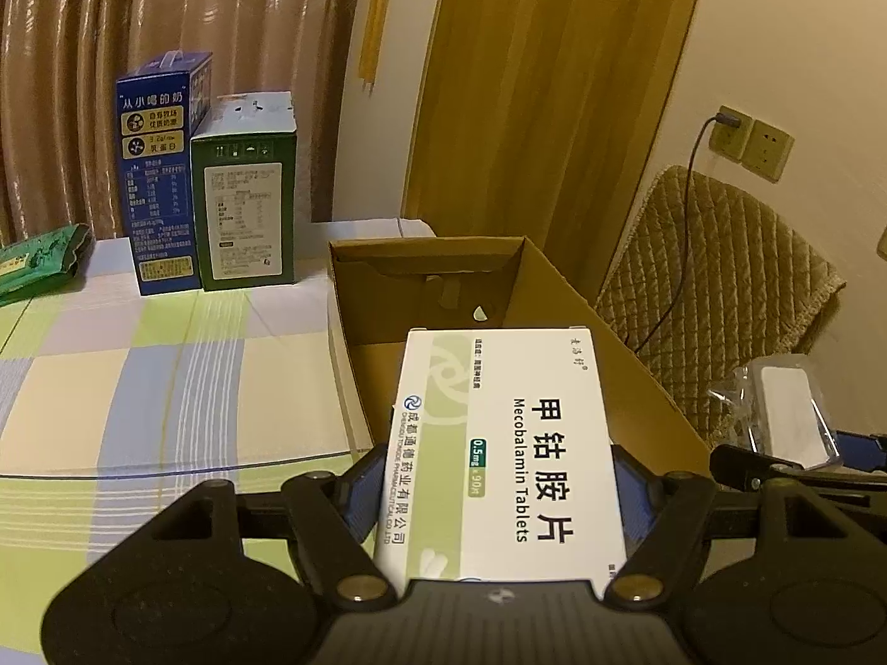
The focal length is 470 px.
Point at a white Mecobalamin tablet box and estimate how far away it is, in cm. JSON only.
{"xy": [505, 441], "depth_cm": 13.9}
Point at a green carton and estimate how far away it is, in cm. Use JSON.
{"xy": [246, 208], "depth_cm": 47.2}
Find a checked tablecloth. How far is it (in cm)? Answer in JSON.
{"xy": [158, 378], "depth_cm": 38.9}
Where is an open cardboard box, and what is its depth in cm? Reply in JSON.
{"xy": [353, 309], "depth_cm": 46.6}
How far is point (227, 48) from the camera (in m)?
1.01
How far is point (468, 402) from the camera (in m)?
0.15
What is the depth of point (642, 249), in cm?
86.9
